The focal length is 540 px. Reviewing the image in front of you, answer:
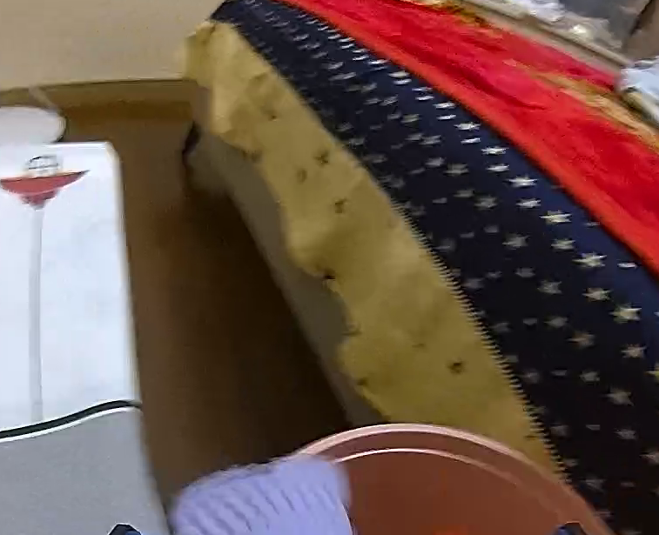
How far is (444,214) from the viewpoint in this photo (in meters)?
0.387

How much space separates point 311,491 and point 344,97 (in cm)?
40.4

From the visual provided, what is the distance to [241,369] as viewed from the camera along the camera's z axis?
2.560ft

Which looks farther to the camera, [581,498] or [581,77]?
[581,77]

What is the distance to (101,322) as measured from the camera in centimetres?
29.2

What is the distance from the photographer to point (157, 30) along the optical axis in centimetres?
134.1

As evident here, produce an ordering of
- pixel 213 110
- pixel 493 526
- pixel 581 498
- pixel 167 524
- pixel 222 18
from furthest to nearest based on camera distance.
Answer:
pixel 222 18 > pixel 213 110 > pixel 493 526 > pixel 581 498 > pixel 167 524

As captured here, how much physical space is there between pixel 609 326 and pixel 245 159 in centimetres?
61.2

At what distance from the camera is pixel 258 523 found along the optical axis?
0.202 metres

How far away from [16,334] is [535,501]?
0.328m

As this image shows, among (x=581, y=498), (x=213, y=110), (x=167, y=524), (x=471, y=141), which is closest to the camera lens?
(x=167, y=524)

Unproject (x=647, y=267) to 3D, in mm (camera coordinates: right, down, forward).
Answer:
(183, -8, 275)

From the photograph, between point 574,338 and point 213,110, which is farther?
point 213,110

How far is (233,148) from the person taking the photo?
82.2 cm

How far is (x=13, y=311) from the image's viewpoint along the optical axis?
0.286m

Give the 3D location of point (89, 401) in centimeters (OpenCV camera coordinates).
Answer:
(-12.3, 6.3, 24.8)

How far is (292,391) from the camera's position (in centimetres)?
76.8

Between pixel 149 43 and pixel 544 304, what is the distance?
1.389 m

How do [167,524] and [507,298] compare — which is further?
[507,298]

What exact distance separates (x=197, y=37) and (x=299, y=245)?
0.653 meters

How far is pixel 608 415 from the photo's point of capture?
0.867 feet

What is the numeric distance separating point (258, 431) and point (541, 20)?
5.907 feet

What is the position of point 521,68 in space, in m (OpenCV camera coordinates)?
(0.238, -0.267, 0.631)
